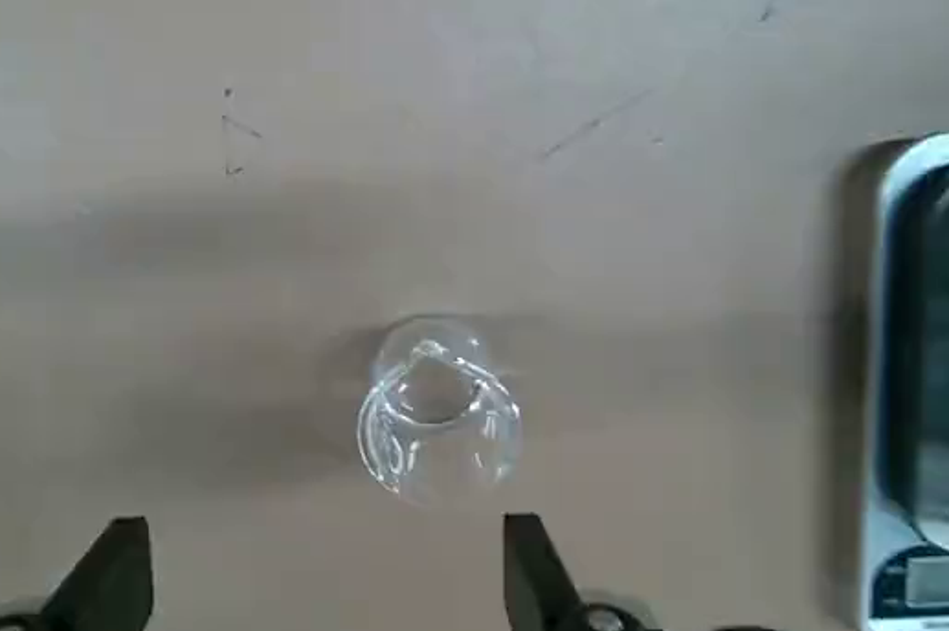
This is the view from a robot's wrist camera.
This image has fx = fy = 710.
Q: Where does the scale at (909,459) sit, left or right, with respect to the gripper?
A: right
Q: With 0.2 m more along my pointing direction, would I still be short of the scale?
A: No.
